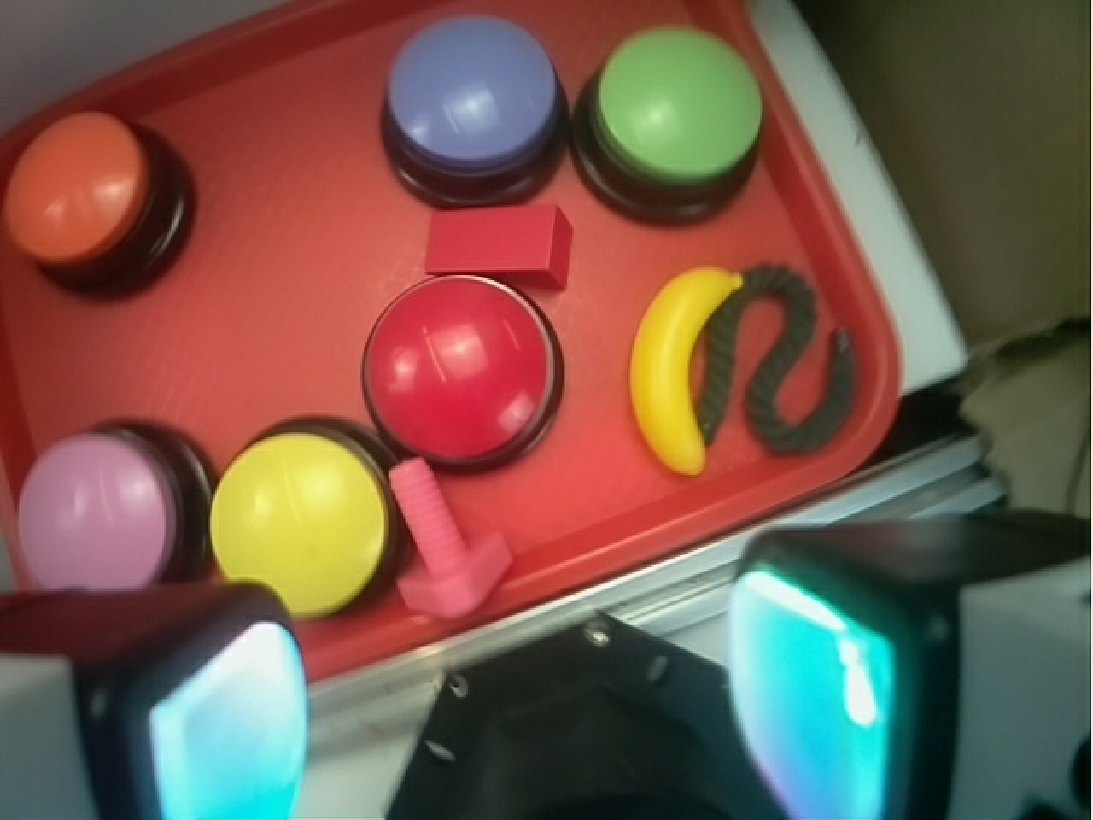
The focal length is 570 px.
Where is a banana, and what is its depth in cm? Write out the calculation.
Location: (668, 363)
Opposite edges: (658, 457), (696, 268)
Size in pixels = √((696 - 658)² + (457 - 268)²) = 193 px
Actual size ≈ 8.2 cm
Depth = focal length × actual size / size in pixels = 570 × 8.2 / 193 = 24.2 cm
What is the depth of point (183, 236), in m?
0.253
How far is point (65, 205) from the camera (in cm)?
21.8
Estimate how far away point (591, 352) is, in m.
0.253
